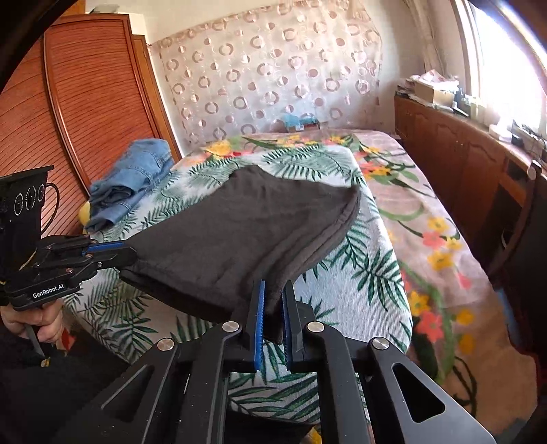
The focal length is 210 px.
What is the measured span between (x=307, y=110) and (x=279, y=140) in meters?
0.822

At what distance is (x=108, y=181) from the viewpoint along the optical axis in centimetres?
36.6

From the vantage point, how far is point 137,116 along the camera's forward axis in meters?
1.024

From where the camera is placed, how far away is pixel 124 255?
165mm

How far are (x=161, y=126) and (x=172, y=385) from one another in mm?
2546

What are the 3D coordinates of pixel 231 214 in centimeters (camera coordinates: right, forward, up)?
(-5.0, 26.0, 2.5)

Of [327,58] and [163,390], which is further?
[327,58]

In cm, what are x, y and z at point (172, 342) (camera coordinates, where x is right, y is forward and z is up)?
(-3.7, 6.6, -4.1)

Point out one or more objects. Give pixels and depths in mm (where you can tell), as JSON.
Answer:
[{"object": "pants", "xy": [250, 225], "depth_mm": 238}, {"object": "floral blanket", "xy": [427, 239], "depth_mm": 519}, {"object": "wooden wardrobe", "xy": [85, 102]}]

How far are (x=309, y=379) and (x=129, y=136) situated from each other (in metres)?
1.436

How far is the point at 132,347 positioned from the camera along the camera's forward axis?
17.3 centimetres

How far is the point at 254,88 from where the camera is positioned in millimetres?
1738

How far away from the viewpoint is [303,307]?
9.2cm

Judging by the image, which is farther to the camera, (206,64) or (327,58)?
(206,64)

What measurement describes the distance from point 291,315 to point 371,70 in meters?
2.258

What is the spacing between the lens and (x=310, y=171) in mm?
379

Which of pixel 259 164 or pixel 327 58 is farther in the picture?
pixel 327 58

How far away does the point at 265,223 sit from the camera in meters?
0.238
